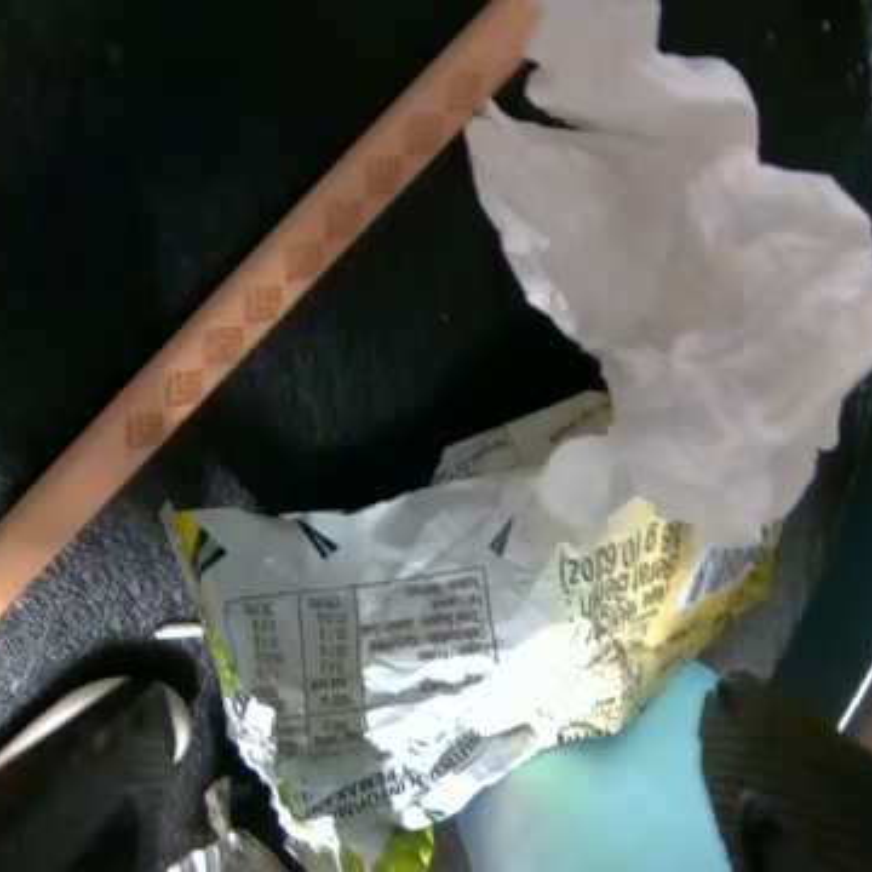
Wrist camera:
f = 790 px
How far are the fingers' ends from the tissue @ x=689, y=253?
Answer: about 6.1 centimetres
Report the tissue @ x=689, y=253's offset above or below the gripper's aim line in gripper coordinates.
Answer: up by 5.3 centimetres
